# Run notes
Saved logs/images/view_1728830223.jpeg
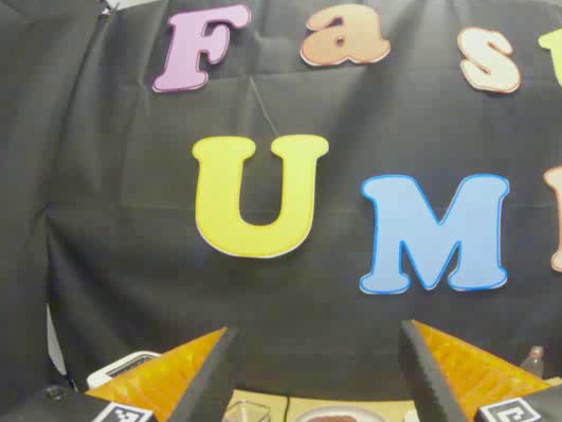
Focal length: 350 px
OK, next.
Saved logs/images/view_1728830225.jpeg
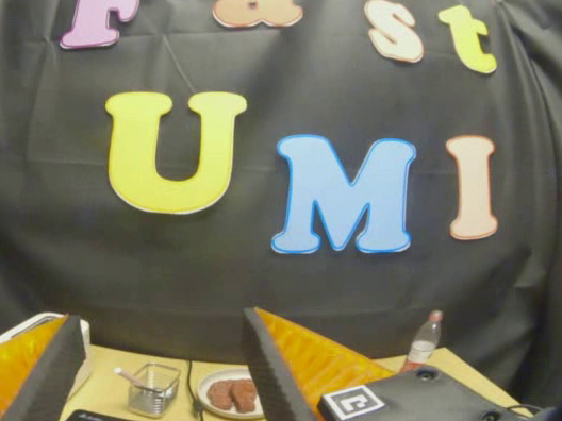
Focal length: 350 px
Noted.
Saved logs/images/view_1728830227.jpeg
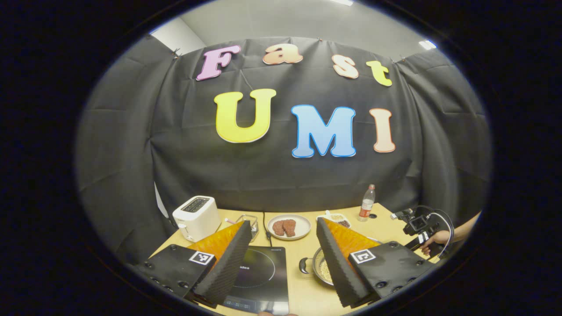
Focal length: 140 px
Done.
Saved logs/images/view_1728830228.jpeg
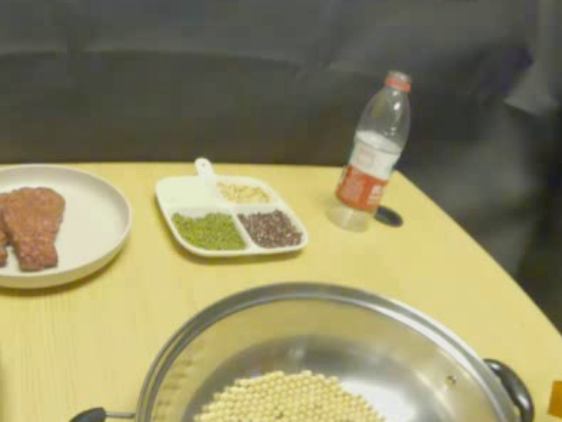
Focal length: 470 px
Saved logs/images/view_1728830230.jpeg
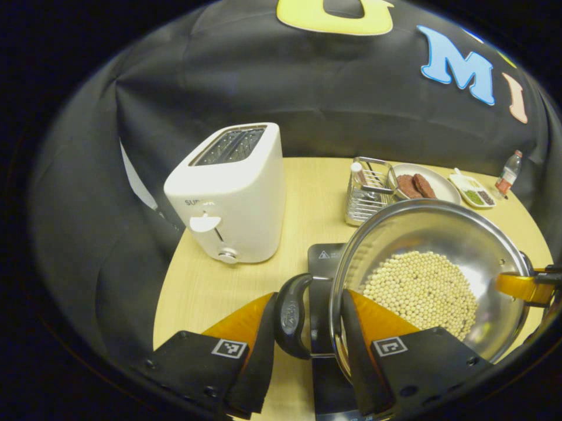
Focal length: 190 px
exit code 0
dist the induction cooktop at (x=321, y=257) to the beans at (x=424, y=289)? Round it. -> From the induction cooktop at (x=321, y=257) to the beans at (x=424, y=289) it is 0.15 meters.
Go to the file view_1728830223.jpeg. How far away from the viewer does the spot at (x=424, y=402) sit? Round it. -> The scene depth at the spot at (x=424, y=402) is 0.09 meters.
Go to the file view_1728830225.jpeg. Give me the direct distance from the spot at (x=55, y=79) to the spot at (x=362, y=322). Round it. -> Measured in 3D, the distance from the spot at (x=55, y=79) to the spot at (x=362, y=322) is 1.12 meters.
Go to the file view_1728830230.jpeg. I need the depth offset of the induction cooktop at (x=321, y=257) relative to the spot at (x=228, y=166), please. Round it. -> Depth-wise, the induction cooktop at (x=321, y=257) exceeds the spot at (x=228, y=166) by 0.04 meters.
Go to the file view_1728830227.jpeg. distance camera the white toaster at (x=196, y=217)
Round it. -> Seen from the camera, the white toaster at (x=196, y=217) lies at a depth of 0.43 meters.
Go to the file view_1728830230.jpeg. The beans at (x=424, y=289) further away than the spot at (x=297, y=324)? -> yes
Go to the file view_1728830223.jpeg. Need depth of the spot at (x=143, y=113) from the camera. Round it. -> The z-distance from the camera to the spot at (x=143, y=113) is 0.89 meters.
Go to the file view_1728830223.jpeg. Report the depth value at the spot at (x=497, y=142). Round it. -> From the lens, the spot at (x=497, y=142) is about 0.72 meters away.
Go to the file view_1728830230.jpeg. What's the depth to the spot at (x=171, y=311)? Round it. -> The z-distance from the camera to the spot at (x=171, y=311) is 0.24 meters.
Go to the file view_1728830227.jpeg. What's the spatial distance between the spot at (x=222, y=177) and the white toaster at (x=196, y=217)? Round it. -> A straight line from the spot at (x=222, y=177) to the white toaster at (x=196, y=217) would be 0.33 meters long.
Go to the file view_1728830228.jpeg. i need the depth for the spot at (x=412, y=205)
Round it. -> From the lens, the spot at (x=412, y=205) is about 0.71 meters away.
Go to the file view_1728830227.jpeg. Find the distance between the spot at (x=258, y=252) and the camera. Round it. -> The scene depth at the spot at (x=258, y=252) is 0.39 meters.
